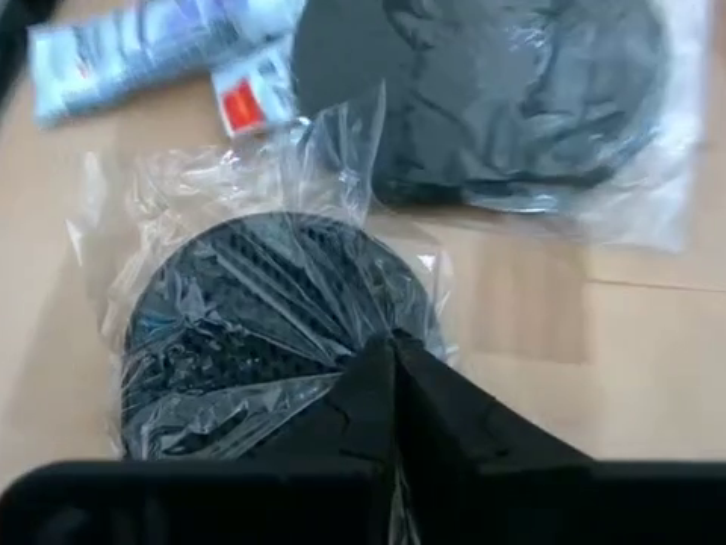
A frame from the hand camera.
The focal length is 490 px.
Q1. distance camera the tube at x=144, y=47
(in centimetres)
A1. 14.2 centimetres

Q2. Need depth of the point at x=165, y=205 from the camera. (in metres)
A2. 0.128 metres

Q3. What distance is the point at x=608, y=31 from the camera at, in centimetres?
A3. 13.6 centimetres

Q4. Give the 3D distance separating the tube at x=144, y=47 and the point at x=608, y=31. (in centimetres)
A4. 13.2 centimetres

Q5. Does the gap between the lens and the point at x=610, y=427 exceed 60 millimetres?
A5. yes

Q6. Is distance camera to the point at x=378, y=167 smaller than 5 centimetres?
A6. no

